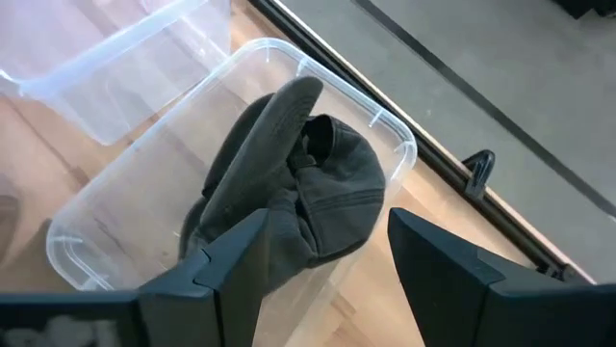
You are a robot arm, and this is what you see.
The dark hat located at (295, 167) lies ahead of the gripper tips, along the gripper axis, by 18.0 cm.
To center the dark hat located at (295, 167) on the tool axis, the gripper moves 2.2 cm to the left and 4.1 cm down.
